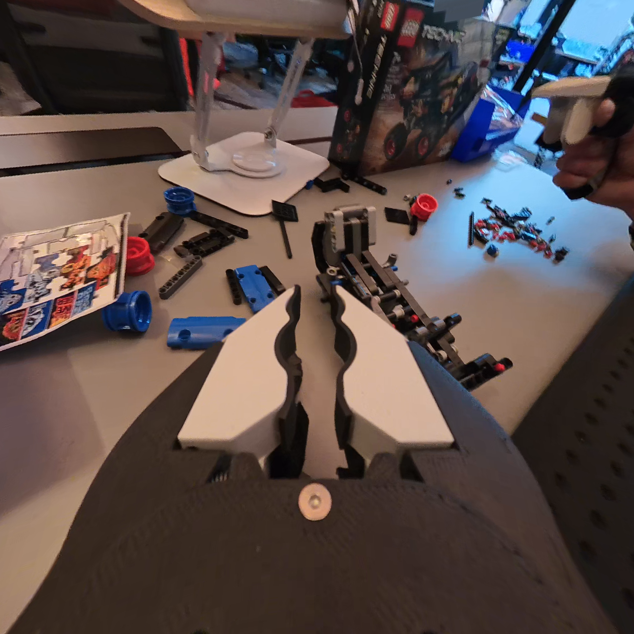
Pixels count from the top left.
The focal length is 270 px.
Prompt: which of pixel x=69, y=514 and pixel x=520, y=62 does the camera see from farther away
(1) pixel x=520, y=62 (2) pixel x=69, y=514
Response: (1)

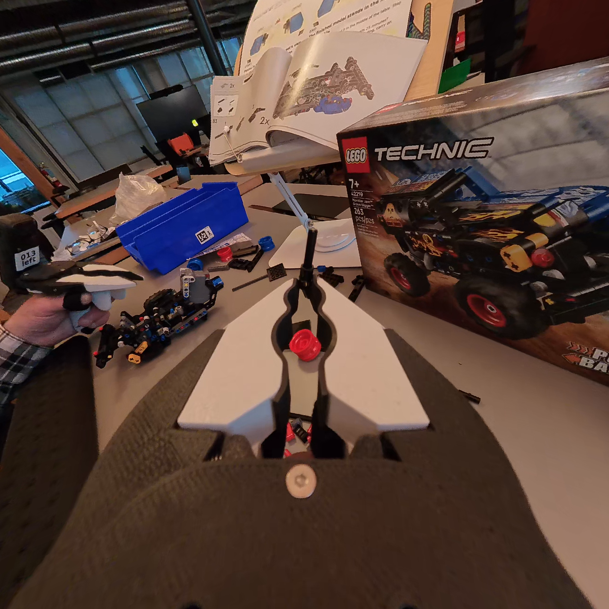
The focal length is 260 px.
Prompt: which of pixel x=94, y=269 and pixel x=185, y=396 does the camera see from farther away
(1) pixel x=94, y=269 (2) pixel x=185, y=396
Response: (1)

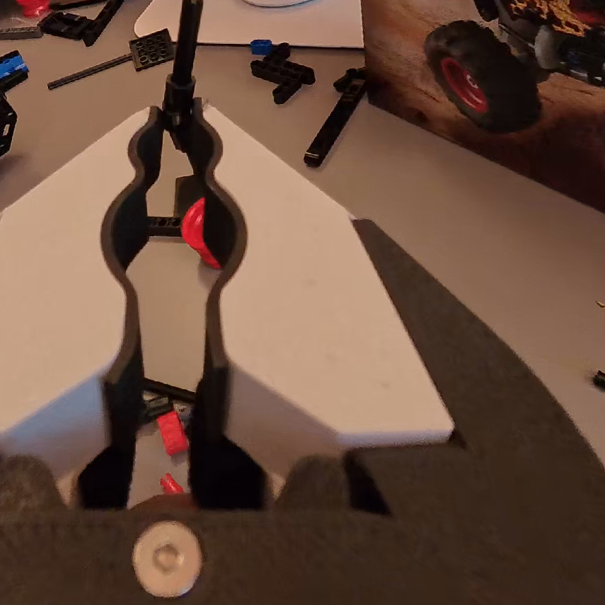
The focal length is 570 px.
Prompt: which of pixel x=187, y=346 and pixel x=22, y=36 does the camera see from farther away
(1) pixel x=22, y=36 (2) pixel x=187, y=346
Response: (1)

